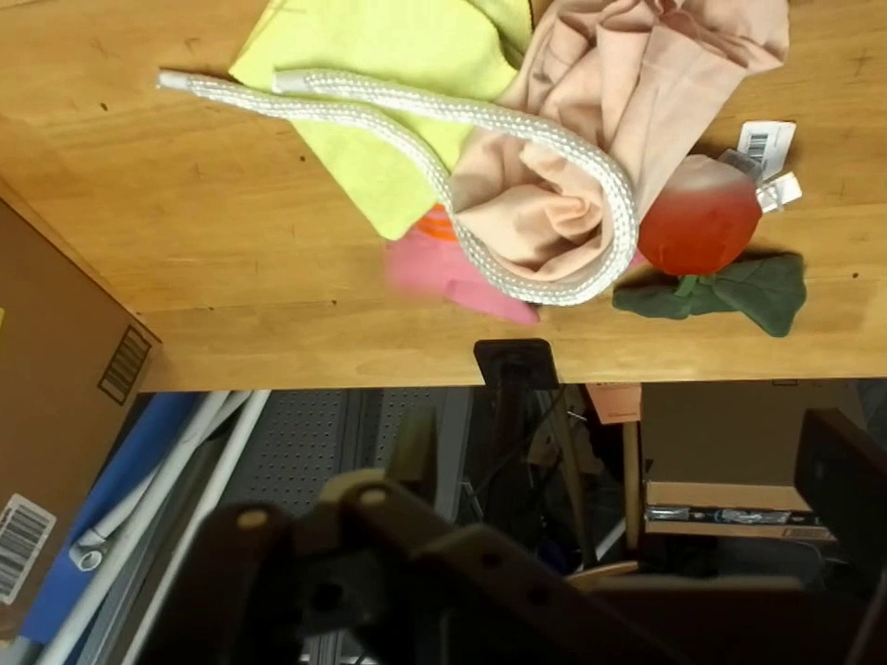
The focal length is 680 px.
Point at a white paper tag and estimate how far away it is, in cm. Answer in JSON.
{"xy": [766, 137], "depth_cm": 44.8}
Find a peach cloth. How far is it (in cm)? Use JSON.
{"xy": [638, 63], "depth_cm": 35.3}
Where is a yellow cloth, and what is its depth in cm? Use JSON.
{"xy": [433, 44], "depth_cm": 39.6}
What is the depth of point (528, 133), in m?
0.38
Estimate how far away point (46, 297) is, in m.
0.62
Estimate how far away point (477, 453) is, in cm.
160.1
